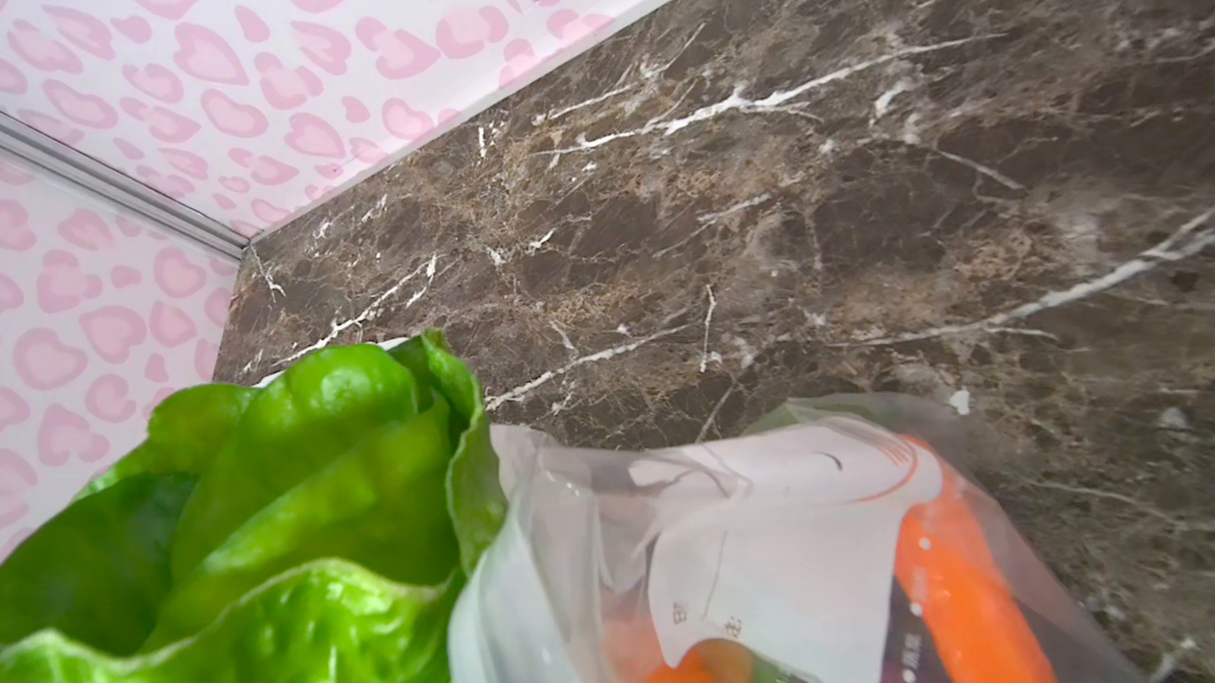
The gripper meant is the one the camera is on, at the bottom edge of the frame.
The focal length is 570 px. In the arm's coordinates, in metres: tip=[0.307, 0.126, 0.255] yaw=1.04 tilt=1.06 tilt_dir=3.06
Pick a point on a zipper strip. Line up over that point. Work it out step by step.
Zipper strip: at (483, 665)
Where the gripper would land: (520, 665)
Offset right in the picture ≈ 0.005 m (measured in the arm's xy plane; from this camera angle, the point appears left of the landing spot)
Offset up in the picture ≈ 0.001 m
Picture right, in the arm's axes = (cos(yaw), sin(yaw)) = (cos(1.04), sin(1.04)) = (0.506, 0.862)
Picture up, in the arm's axes = (-sin(yaw), cos(yaw)) = (-0.862, 0.506)
Move = offset right * picture right + offset up * picture up = 0.005 * (0.506, 0.862) + 0.001 * (-0.862, 0.506) = (0.002, 0.005) m
New position = tip + move = (0.307, 0.126) + (0.002, 0.005) = (0.309, 0.131) m
Length of the move = sqrt(0.002^2 + 0.005^2) = 0.005 m
Lined up before moving (within 0.02 m)? 0.005 < 0.02, so yes
